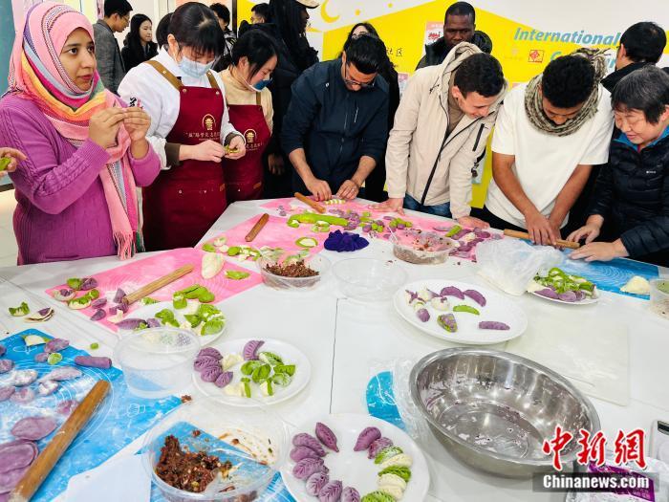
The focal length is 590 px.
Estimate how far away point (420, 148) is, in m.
2.238
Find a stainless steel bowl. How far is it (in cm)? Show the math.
Position in the image: (499, 409)
Edge pixels: (409, 379), (596, 430)
Size in pixels = sqrt((596 - 409)**2 + (430 - 379)**2) = 194 px
Physical size ~ 38.0 cm
Distance = focal length * physical size / size in pixels = 590 * 38.0 / 194 = 115.6 cm
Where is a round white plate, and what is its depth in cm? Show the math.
Position in the image: (359, 461)
Edge pixels: (291, 446), (426, 463)
Size in pixels = sqrt((426 - 291)**2 + (463 - 446)**2) = 136 px
Physical size ~ 22.7 cm
Distance = focal length * physical size / size in pixels = 590 * 22.7 / 136 = 98.5 cm
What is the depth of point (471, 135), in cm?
212.4
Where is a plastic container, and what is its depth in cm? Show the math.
Position in the image: (225, 443)
Edge pixels: (144, 445), (286, 450)
Size in pixels = sqrt((286 - 144)**2 + (450 - 445)**2) = 142 px
Physical size ~ 23.9 cm
Distance = focal length * physical size / size in pixels = 590 * 23.9 / 142 = 99.3 cm
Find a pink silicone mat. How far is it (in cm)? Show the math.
Position in the image: (161, 269)
Edge pixels: (46, 292), (256, 272)
Size in pixels = sqrt((256 - 46)**2 + (292 - 272)**2) = 211 px
Physical size ~ 53.4 cm
Distance = focal length * physical size / size in pixels = 590 * 53.4 / 211 = 149.3 cm
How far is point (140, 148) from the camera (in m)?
1.630
